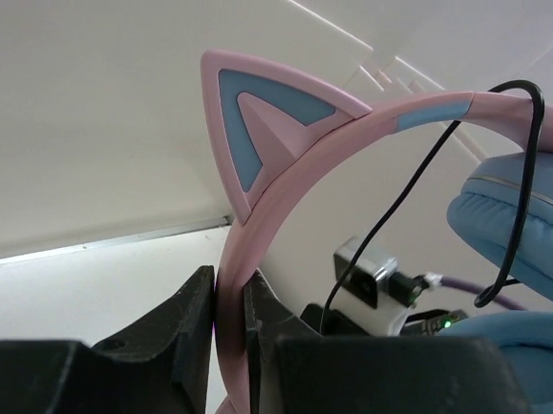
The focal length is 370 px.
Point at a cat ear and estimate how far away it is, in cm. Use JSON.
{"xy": [269, 110], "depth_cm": 11.7}
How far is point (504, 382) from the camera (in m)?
0.032
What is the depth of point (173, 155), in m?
0.664
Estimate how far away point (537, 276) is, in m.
0.141
